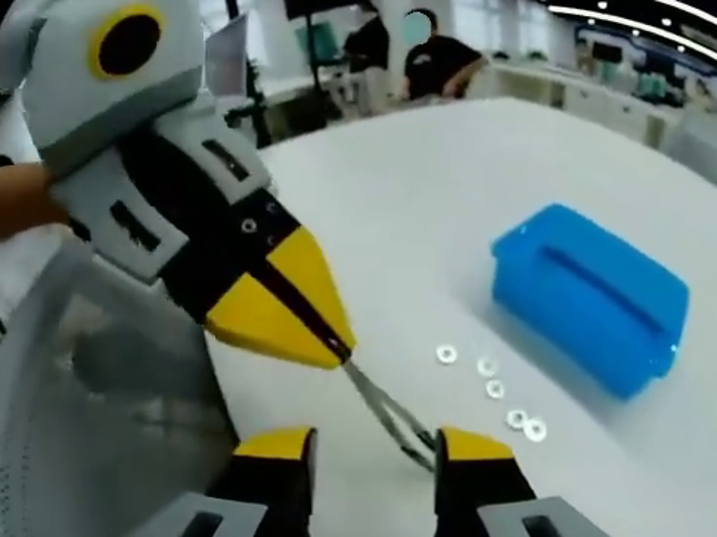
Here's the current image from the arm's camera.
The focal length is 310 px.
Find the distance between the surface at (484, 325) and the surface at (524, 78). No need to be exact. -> My estimate is 140 in.
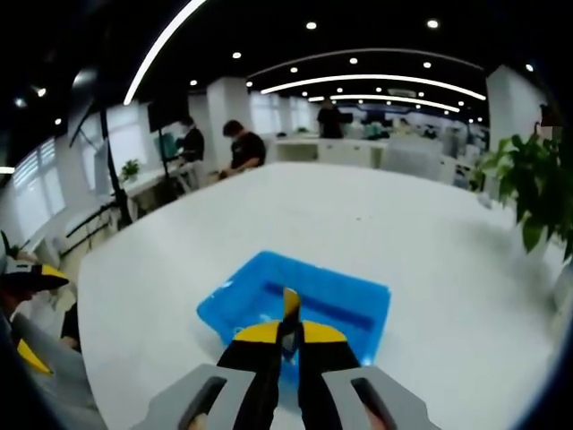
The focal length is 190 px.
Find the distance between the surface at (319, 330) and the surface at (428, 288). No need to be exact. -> My estimate is 9 in.
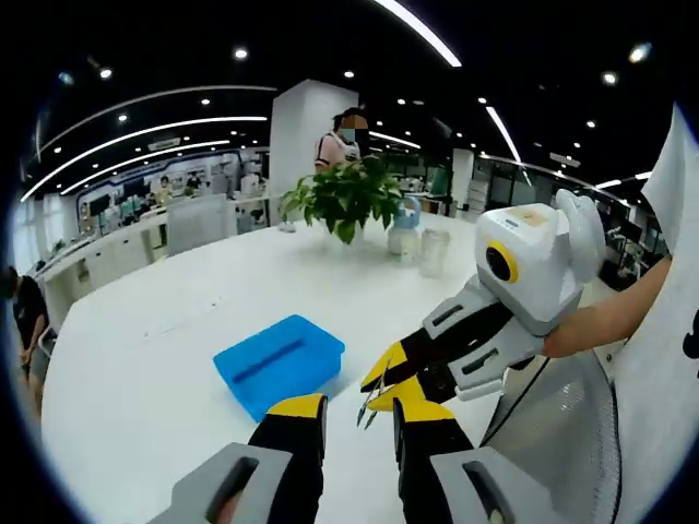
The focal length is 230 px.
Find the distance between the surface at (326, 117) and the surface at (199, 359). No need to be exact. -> My estimate is 116 in.
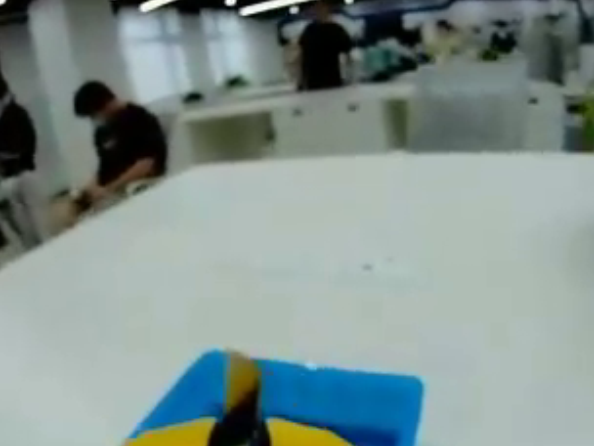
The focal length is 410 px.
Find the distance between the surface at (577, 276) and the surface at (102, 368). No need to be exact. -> My estimate is 22 in.
